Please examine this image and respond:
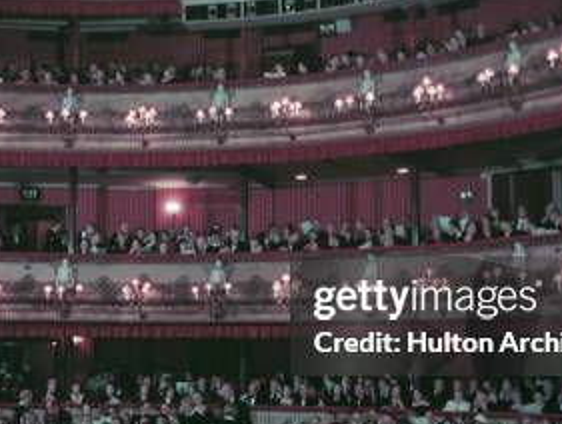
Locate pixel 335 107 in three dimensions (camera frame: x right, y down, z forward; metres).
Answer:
(1.34, -2.64, 28.05)

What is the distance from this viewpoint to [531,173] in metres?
29.7

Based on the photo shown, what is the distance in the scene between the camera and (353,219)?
32232 millimetres

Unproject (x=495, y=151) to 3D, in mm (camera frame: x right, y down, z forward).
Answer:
(5269, -1524, 28131)

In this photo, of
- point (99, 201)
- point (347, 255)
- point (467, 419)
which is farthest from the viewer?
point (99, 201)

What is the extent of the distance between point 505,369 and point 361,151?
6.20 meters

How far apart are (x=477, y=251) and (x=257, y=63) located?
10.0 m

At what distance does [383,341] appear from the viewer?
88.1 feet

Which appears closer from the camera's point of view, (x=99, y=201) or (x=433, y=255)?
(x=433, y=255)

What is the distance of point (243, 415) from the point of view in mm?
22693

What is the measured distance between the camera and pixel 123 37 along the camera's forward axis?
33.2 m

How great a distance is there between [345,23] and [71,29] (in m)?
7.79

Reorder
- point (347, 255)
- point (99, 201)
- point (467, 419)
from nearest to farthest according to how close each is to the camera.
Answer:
point (467, 419) → point (347, 255) → point (99, 201)

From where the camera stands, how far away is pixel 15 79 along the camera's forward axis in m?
29.3

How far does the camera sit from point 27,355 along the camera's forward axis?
1231 inches

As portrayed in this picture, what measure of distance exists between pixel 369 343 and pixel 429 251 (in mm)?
3231

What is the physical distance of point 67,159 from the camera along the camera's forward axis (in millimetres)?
28551

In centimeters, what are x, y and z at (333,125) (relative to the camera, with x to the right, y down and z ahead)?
(129, -219, 2809)

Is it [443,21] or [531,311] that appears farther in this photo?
[443,21]

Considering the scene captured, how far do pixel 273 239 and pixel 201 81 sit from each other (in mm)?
4651

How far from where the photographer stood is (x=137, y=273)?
28224 millimetres

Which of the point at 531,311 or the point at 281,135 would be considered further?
the point at 281,135

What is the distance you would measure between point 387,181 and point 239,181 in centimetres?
430
